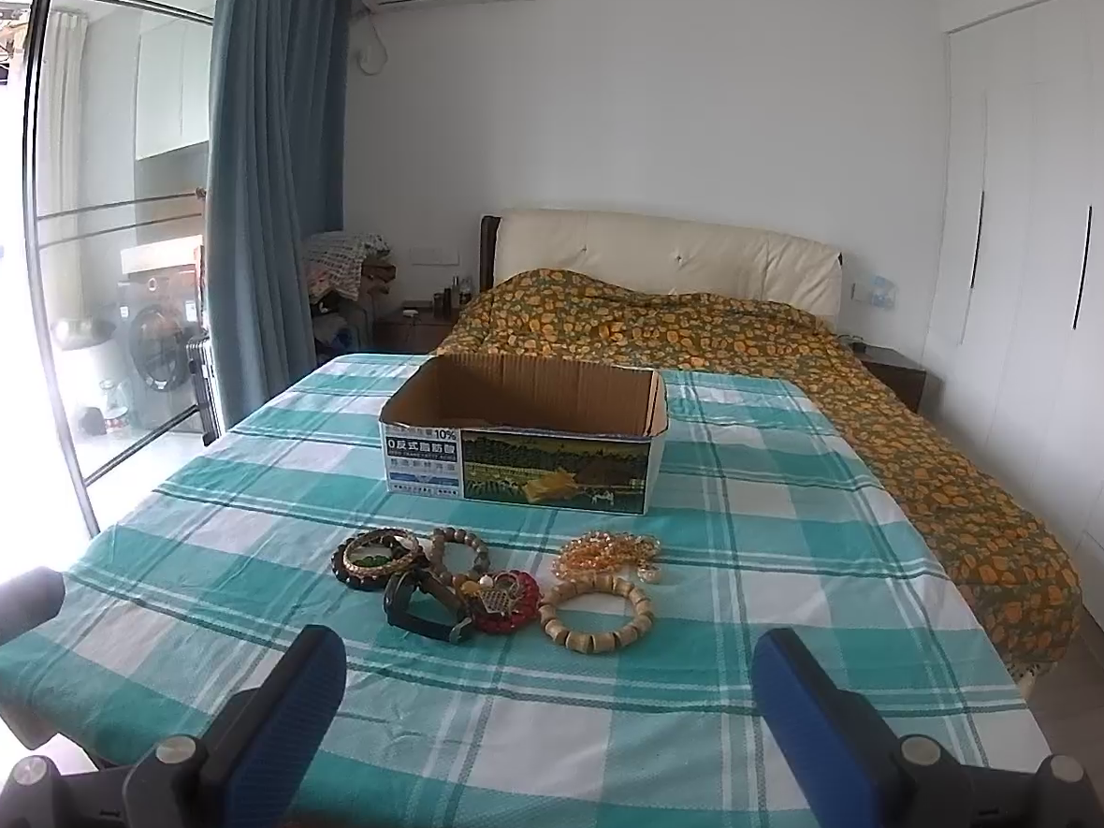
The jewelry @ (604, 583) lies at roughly 0.464 meters from the camera.
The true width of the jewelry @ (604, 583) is 0.088 meters.
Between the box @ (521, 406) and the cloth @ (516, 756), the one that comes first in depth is the cloth.
